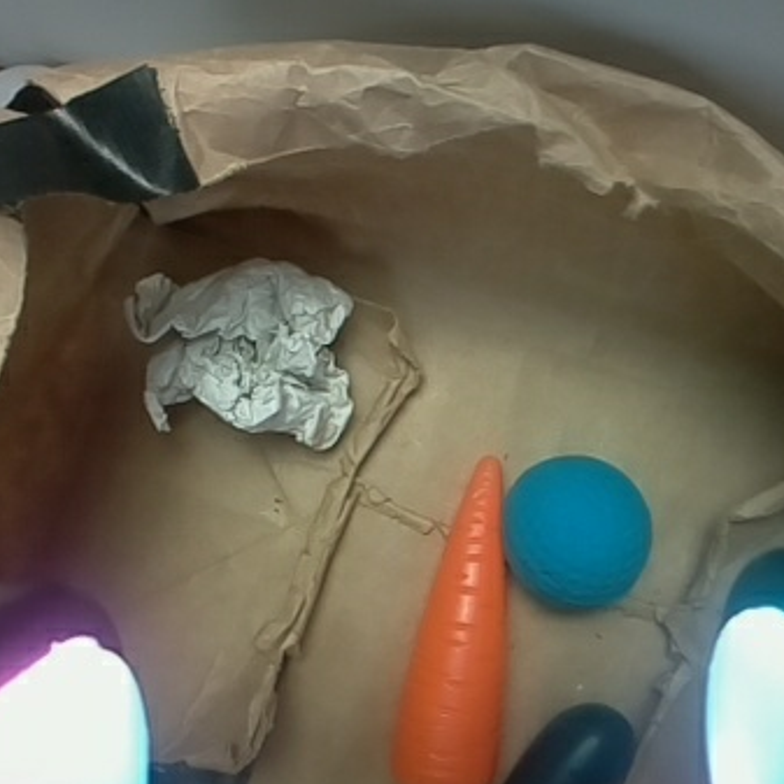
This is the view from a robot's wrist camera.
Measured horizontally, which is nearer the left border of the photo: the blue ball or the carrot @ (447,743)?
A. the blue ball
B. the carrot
B.
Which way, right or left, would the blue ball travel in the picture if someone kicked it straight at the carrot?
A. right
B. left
B.
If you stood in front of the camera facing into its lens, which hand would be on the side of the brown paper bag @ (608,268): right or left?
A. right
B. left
B.
